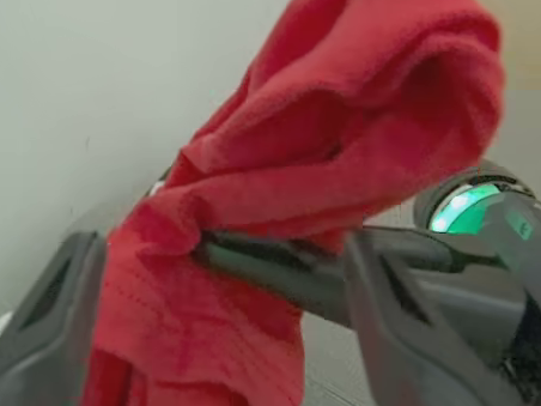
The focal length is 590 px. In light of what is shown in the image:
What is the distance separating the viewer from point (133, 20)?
2.467 ft

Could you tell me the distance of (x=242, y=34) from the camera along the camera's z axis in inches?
37.45

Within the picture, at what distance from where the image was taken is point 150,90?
819mm

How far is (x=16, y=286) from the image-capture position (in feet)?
2.402

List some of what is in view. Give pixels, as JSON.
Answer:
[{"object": "hanging cloth", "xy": [174, 344]}]

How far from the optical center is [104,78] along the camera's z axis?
0.742 m

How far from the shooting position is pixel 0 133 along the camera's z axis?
0.641 metres

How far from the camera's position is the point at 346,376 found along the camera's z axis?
18.47 inches
